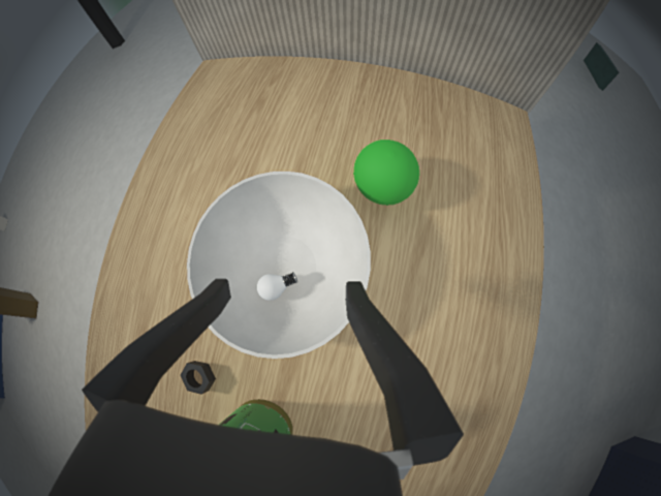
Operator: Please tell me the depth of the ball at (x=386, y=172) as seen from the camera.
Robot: ~22.0 centimetres
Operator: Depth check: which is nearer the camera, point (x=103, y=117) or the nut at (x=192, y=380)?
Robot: the nut at (x=192, y=380)
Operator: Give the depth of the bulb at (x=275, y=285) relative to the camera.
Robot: ~23.6 centimetres
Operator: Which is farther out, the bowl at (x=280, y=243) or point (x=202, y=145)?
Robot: point (x=202, y=145)
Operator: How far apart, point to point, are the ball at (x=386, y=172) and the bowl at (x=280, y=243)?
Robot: ~12.8 centimetres
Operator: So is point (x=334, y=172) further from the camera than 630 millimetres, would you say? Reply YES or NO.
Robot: NO
